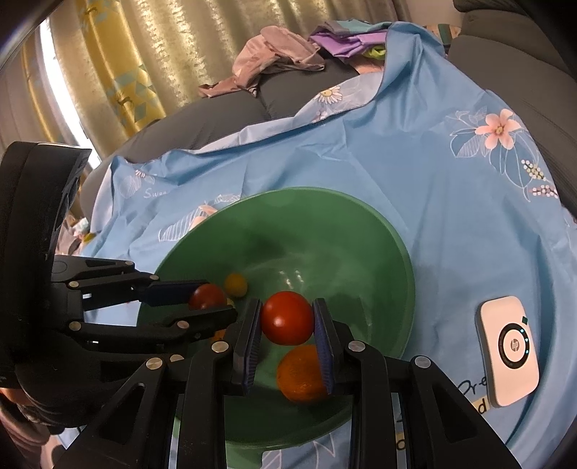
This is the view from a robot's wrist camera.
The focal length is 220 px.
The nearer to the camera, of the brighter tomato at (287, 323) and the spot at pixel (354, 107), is the brighter tomato at (287, 323).
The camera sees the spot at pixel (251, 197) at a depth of 21.1 cm.
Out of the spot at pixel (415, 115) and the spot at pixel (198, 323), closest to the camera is the spot at pixel (198, 323).
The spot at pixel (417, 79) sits 35.1 cm from the camera.
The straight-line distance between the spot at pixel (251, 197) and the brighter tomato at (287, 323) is 14.3 cm.
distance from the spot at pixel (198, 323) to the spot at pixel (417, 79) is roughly 62.4 cm
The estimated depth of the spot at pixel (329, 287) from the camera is 19.8 cm.
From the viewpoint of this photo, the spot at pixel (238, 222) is 22.0 cm away.
